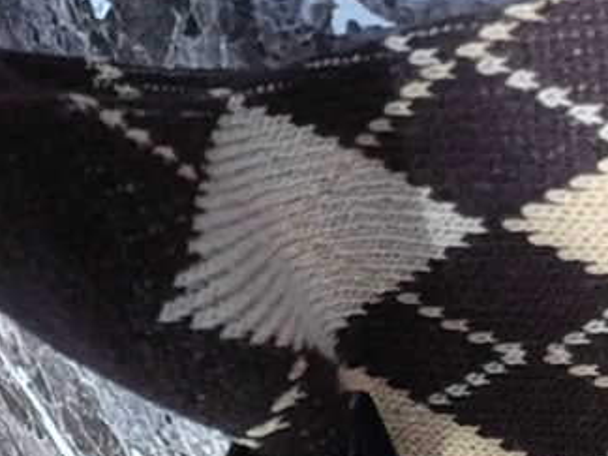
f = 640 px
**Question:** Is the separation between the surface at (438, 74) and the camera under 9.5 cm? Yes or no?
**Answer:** Yes.

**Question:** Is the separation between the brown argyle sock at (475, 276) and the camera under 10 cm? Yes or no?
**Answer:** Yes.

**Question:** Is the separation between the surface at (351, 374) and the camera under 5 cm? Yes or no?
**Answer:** No.

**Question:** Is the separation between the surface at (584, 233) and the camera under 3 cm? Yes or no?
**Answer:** No.

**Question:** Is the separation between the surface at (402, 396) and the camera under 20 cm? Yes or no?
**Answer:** Yes.

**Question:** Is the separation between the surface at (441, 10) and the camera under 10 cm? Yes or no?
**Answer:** Yes.

